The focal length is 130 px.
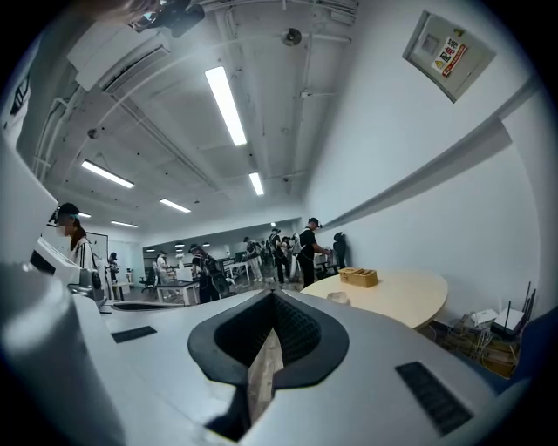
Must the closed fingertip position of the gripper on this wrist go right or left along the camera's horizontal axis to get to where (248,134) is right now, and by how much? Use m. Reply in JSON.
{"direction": "left", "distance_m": 0.553}

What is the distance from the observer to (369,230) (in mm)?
1718

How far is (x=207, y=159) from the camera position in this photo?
2759mm

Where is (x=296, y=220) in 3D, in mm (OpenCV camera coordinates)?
(794, -119, 5626)

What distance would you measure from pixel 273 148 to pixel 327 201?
1.70 metres

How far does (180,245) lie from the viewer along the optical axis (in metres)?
4.94

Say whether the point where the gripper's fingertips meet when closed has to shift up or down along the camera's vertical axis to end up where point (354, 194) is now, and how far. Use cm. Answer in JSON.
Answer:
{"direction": "up", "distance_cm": 46.9}

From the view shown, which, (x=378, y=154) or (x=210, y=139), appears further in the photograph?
(x=210, y=139)

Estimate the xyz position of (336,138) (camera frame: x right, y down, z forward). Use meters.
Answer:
(0.930, -1.328, 1.756)

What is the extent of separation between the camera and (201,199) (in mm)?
4589

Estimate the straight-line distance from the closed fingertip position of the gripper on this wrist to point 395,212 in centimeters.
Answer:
172.4

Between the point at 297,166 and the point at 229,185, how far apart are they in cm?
222.9

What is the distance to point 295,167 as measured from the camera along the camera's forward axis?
3.17 meters

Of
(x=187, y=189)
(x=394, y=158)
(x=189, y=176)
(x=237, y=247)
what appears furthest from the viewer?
(x=237, y=247)

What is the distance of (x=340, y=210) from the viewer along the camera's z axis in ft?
7.23

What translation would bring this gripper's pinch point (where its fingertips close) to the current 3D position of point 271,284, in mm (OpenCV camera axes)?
(-179, 1856, 3808)

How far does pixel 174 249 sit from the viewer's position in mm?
4922

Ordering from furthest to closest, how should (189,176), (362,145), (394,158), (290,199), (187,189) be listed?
1. (290,199)
2. (187,189)
3. (189,176)
4. (362,145)
5. (394,158)

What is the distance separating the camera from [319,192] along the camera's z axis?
3.02 metres

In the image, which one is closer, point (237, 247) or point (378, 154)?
point (378, 154)

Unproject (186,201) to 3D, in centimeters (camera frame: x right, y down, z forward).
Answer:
(-346.9, -83.6, 439.8)

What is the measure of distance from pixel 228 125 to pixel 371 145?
5.894ft

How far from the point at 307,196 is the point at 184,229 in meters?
4.88

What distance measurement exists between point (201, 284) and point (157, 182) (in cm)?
326.0

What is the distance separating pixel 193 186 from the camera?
146.51 inches

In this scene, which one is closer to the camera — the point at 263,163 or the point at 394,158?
the point at 394,158

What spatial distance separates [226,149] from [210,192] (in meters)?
2.02
